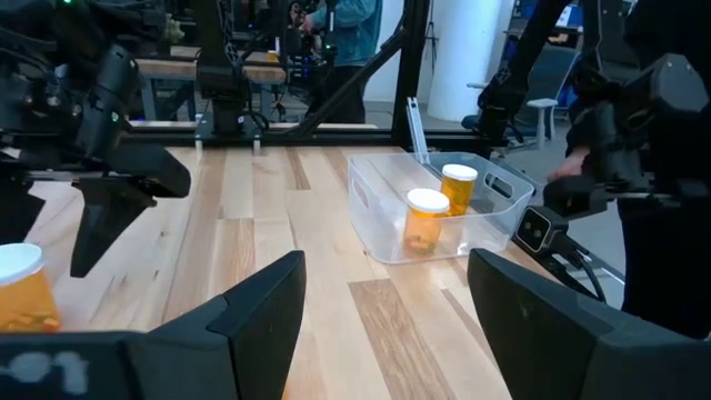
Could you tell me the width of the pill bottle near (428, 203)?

Around 37mm across.

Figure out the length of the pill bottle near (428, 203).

I make the pill bottle near (428, 203) about 75mm.

